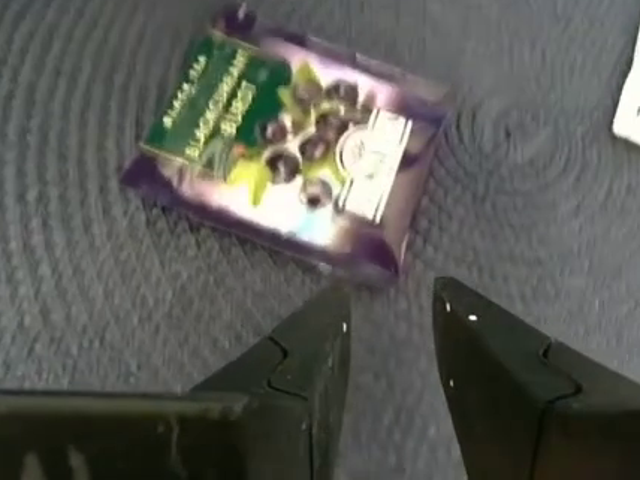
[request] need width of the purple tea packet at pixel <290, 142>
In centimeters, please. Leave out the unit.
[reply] 7.7
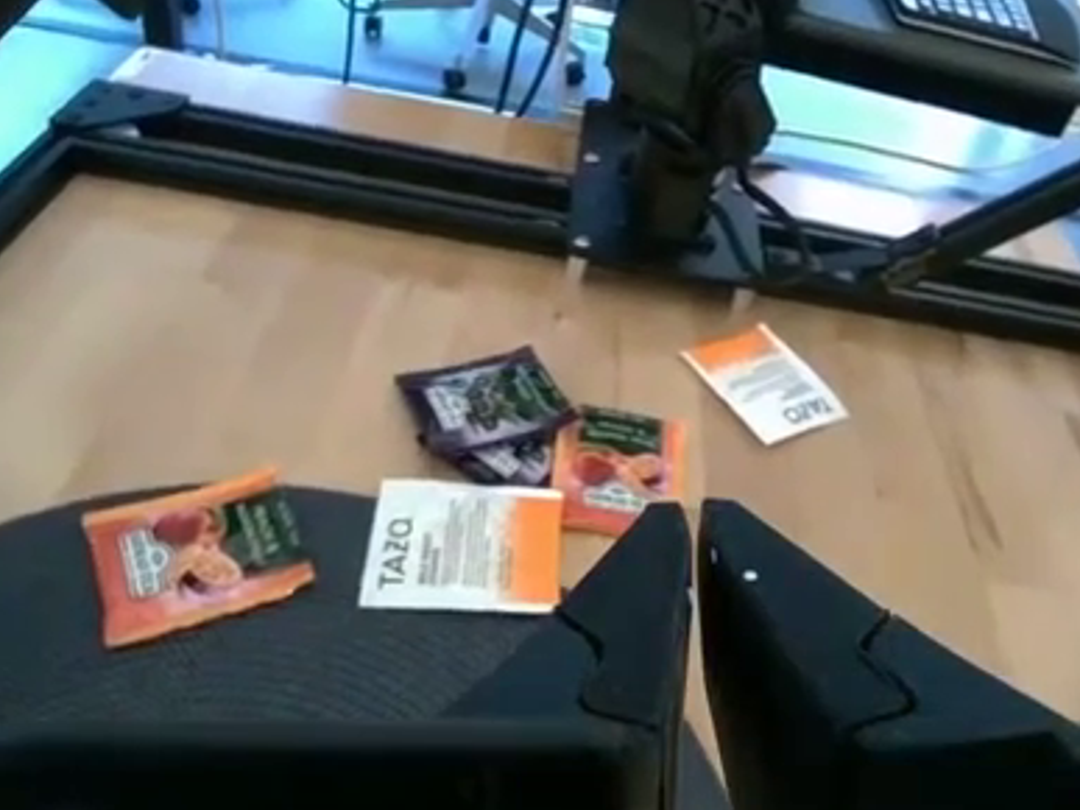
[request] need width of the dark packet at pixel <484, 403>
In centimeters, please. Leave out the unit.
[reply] 7.4
